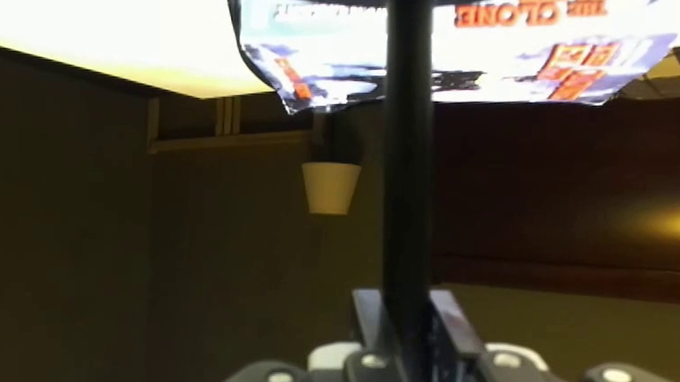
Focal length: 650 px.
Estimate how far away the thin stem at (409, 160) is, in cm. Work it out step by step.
True size: about 1.2 cm
Endpoints: (384, 160), (432, 161)
Apparent size = sqrt((432 - 384)^2 + (161 - 160)^2) = 48 px
Depth = focal length * true size / apparent size = 650 * 1.2 / 48 = 16.2 cm
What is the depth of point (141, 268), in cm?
329.5
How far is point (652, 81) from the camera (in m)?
1.456
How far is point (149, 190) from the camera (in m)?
3.296
